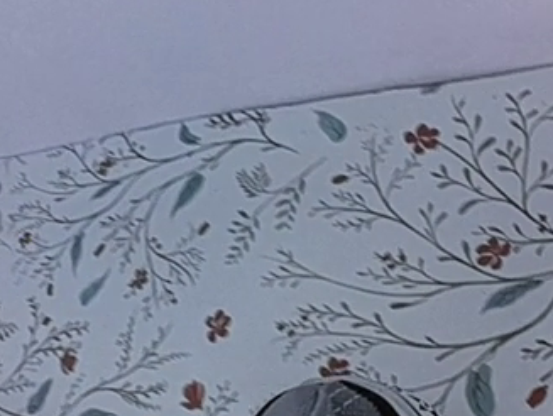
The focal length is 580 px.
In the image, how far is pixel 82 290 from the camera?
0.370 meters

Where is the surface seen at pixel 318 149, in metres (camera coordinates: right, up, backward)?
(0.024, 0.033, -0.323)

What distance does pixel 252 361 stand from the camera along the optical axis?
0.283 meters

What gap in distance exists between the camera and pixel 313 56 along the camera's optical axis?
1.028ft

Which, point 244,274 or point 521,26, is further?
point 244,274

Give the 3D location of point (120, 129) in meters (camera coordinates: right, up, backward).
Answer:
(-0.118, 0.058, -0.423)

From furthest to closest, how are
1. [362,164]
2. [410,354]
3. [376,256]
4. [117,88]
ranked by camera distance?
[117,88] > [362,164] > [376,256] > [410,354]

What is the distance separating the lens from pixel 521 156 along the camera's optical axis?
0.850ft

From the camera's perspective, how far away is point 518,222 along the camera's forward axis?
247 mm

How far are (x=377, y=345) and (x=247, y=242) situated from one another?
9.9cm

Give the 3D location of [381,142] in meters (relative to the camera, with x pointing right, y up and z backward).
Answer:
(0.056, 0.035, -0.304)

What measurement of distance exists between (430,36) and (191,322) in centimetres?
19.9

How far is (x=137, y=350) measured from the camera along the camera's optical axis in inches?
12.73

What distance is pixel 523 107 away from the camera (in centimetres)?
26.9

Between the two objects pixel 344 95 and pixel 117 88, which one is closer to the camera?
pixel 344 95

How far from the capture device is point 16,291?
40.7 centimetres

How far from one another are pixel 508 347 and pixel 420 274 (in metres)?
0.055

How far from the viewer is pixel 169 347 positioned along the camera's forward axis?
312 millimetres

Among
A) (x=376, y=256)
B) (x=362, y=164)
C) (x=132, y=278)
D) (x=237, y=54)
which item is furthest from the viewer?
(x=132, y=278)

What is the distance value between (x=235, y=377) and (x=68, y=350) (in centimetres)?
13.3

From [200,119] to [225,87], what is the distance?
40 millimetres

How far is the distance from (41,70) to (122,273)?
0.152m

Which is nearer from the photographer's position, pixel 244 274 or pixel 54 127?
pixel 244 274
